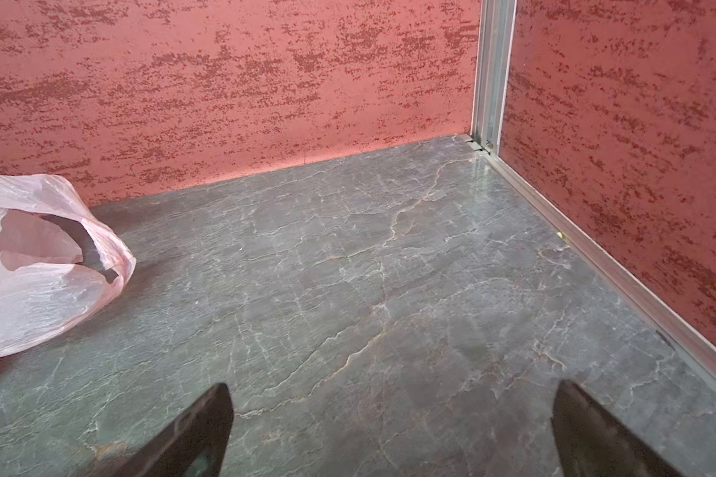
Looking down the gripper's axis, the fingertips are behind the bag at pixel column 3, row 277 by 0.132m.
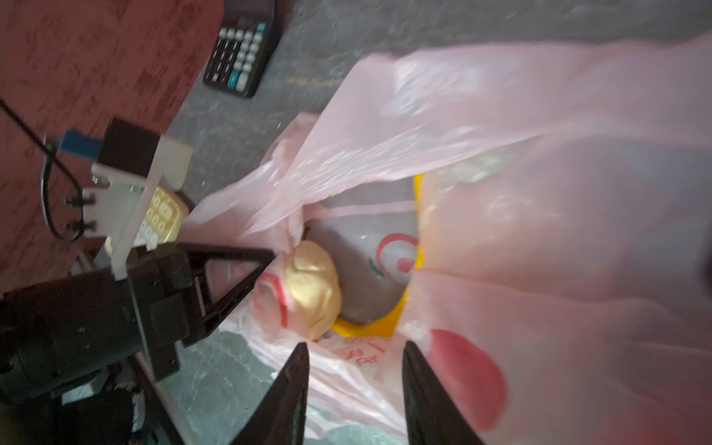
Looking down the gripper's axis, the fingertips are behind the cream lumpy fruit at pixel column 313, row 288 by 0.097m.
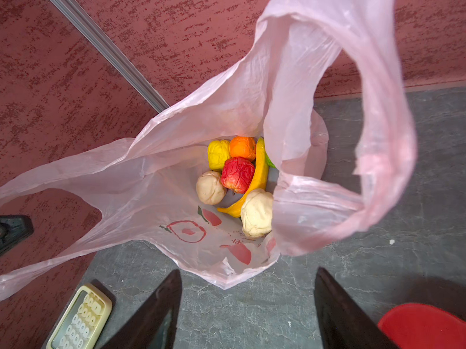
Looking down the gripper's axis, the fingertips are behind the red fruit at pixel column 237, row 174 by 0.249m.
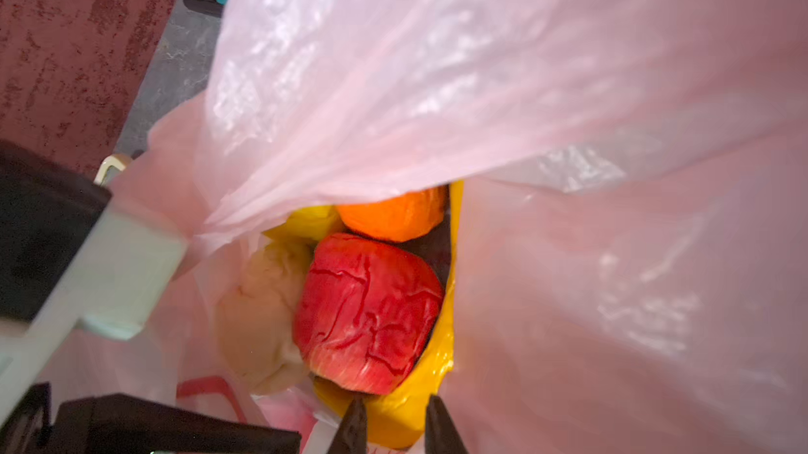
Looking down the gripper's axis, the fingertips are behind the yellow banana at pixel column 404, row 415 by 0.040m.
